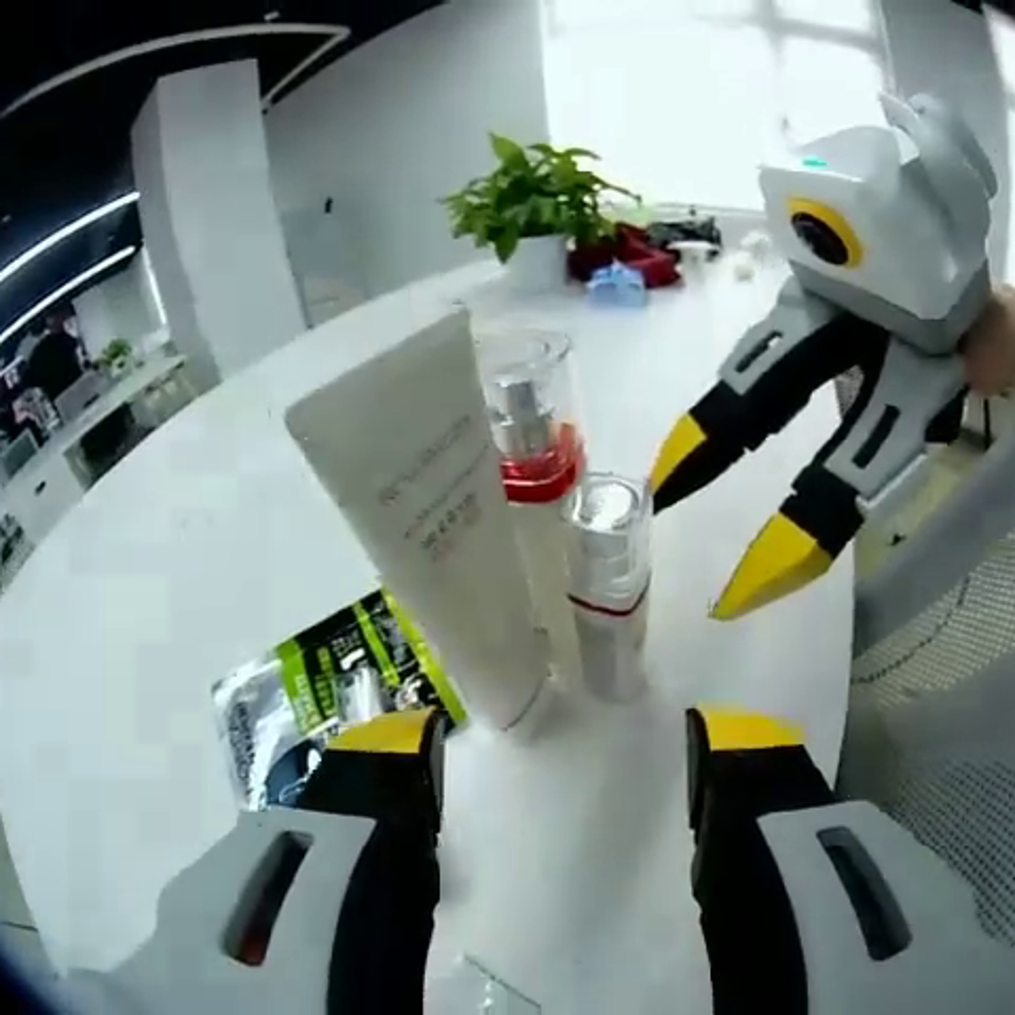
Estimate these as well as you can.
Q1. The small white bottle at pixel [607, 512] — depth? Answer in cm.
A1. ~14.6 centimetres

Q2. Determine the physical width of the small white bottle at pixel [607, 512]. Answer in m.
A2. ~0.028 metres

